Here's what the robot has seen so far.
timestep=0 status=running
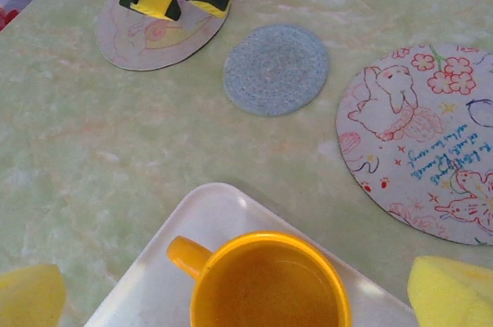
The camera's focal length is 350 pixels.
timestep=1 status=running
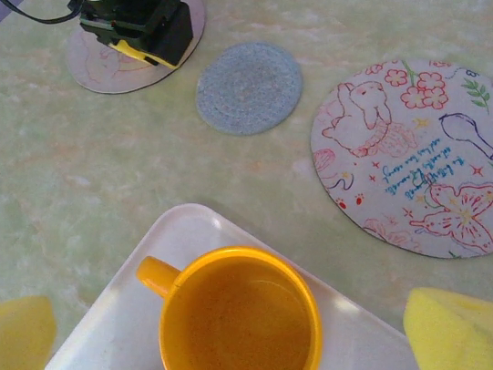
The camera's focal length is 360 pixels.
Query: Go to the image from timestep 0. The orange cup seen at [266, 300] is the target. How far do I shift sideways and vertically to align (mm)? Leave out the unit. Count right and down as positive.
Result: 26, 144
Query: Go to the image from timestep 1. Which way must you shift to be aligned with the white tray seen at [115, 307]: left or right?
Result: left
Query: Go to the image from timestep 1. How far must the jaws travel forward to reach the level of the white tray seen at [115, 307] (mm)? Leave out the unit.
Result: 145
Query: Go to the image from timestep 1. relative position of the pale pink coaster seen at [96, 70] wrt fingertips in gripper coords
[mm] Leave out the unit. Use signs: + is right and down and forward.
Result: -148, -5, 353
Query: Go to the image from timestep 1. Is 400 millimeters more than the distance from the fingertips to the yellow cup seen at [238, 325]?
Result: yes
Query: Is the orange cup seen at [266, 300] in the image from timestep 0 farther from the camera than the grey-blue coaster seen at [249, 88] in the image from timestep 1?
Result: no
